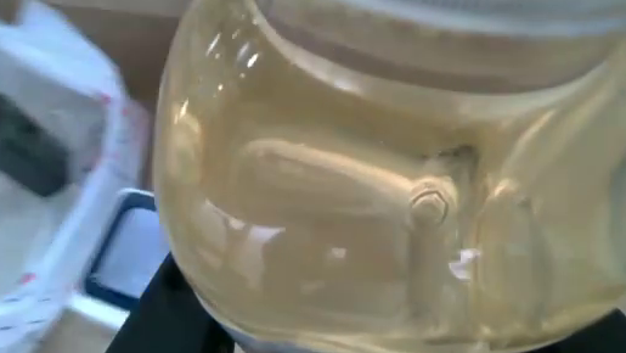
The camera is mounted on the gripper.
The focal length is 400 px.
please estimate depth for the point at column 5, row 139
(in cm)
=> Somewhere near 37.3 centimetres.
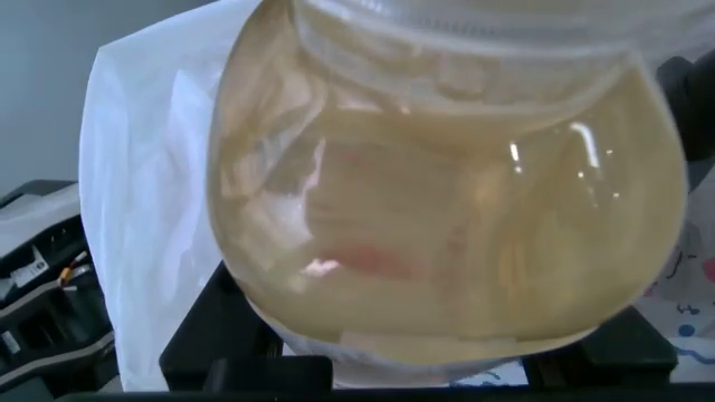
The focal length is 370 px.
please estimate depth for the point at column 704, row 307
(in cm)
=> Somewhere near 20.4 centimetres.
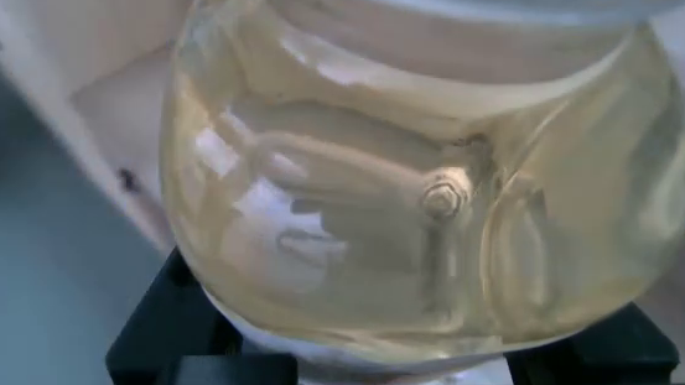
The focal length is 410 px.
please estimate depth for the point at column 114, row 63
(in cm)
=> Somewhere near 68.3 centimetres.
